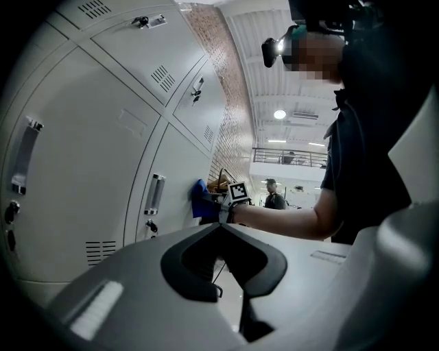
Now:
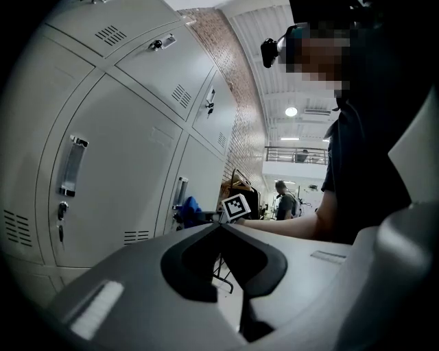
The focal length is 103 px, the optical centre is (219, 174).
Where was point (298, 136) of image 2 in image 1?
[285, 138]
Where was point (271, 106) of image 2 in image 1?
[261, 108]
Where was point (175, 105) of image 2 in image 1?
[154, 87]
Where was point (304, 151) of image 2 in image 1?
[291, 153]
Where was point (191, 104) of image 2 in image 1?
[174, 89]
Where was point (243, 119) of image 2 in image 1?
[232, 119]
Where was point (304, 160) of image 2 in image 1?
[290, 161]
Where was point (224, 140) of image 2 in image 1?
[211, 135]
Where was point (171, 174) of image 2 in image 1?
[143, 169]
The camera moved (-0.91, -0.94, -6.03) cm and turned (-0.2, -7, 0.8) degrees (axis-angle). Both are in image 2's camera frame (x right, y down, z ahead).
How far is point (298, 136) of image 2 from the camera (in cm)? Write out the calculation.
Same point in image 1: (285, 138)
Lens distortion: too large to triangulate
Estimated depth ≈ 449.1 cm
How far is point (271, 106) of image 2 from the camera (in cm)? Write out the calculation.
Same point in image 1: (261, 108)
Lens distortion: too large to triangulate
Estimated depth ≈ 375.9 cm
